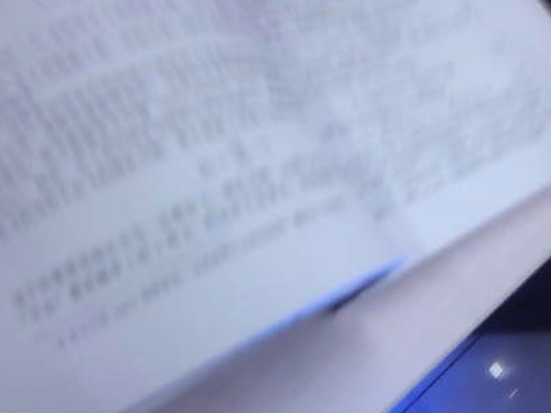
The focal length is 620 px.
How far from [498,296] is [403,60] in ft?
0.354

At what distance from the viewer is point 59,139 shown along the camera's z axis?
0.540 ft

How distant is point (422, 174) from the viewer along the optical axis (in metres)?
0.238

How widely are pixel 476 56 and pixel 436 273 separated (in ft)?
0.364

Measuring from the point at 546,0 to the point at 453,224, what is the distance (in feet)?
0.515

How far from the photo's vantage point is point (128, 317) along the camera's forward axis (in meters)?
0.154

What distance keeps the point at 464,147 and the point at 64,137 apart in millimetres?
157

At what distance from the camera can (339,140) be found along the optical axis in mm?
233

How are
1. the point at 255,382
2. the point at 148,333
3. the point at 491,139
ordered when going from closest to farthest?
the point at 148,333
the point at 255,382
the point at 491,139

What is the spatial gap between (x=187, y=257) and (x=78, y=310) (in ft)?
0.092

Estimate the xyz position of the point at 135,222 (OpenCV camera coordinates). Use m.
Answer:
(-0.035, 0.004, 0.160)

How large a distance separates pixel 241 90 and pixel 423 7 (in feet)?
0.468

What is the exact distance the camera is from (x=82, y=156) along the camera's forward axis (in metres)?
0.164

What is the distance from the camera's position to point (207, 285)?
6.17 inches

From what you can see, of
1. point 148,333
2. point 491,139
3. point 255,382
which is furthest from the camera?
point 491,139

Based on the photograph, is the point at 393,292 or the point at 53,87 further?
the point at 393,292

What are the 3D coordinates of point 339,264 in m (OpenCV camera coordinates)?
(0.017, 0.016, 0.168)

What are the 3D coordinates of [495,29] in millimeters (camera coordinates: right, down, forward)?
(105, -85, 290)

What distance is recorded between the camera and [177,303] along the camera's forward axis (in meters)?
0.155

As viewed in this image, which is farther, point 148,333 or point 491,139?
point 491,139

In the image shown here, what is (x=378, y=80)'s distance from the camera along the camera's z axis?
0.832 feet

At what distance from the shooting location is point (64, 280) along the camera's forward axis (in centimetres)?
15.6

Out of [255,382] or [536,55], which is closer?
[255,382]
